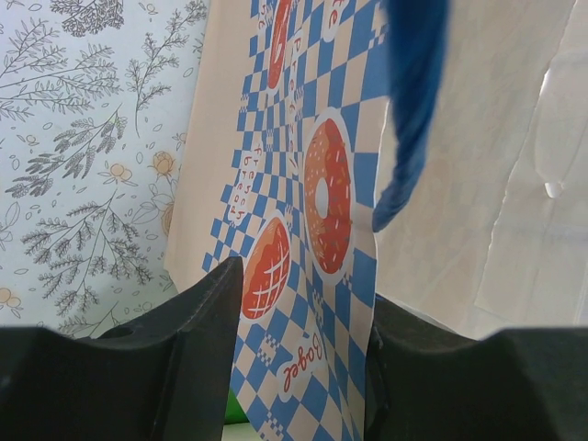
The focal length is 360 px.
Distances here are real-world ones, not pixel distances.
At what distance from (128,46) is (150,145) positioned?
0.083 metres

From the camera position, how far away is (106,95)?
0.299 meters

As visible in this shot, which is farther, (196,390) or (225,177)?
(225,177)

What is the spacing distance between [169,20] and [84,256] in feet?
0.711

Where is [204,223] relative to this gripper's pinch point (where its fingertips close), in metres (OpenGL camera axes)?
(-0.059, 0.018, -0.115)

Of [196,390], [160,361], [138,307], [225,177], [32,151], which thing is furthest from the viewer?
[138,307]

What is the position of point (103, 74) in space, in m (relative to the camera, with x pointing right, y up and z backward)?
(-0.153, 0.124, -0.297)

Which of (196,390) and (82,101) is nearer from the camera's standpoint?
(196,390)

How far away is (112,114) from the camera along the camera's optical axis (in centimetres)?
30.3

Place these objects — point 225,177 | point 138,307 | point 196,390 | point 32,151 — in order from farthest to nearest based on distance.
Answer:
point 138,307, point 32,151, point 225,177, point 196,390

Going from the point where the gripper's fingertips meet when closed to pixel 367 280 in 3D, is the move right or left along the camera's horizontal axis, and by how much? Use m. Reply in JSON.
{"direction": "right", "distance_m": 0.021}

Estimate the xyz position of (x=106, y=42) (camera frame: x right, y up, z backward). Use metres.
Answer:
(-0.149, 0.150, -0.294)

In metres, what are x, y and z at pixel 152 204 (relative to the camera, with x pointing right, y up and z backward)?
(-0.120, 0.017, -0.322)

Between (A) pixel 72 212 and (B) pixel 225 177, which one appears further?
(A) pixel 72 212

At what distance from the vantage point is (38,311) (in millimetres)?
304

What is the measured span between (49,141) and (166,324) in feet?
0.933

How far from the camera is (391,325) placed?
0.262ft

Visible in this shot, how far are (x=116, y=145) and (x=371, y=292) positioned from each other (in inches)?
11.30

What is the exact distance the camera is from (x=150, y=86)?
1.013ft

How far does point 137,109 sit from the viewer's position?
308 mm

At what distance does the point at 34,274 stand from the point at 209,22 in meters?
0.261

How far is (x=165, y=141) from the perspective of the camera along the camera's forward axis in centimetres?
31.9

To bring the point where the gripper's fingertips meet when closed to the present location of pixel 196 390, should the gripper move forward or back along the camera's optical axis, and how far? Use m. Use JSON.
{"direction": "back", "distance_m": 0.073}

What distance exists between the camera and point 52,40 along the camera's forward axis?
283 mm

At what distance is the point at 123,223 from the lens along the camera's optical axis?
317 mm

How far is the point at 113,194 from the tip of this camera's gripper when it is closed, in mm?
224
